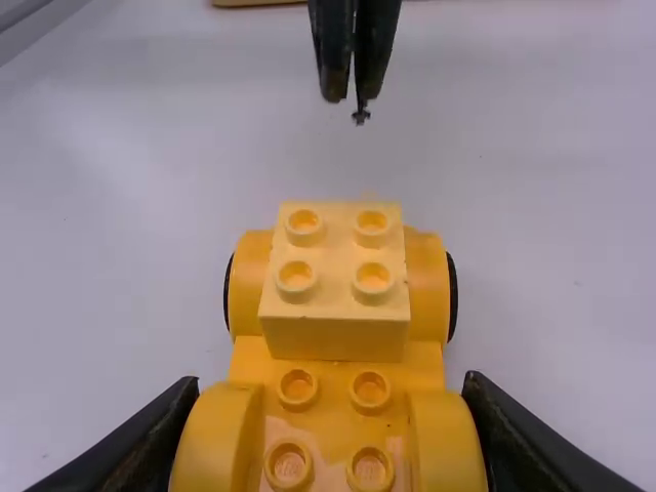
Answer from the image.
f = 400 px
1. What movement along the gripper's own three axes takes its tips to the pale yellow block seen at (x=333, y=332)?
Right 0.0 inches / up 0.8 inches / forward 0.0 inches.
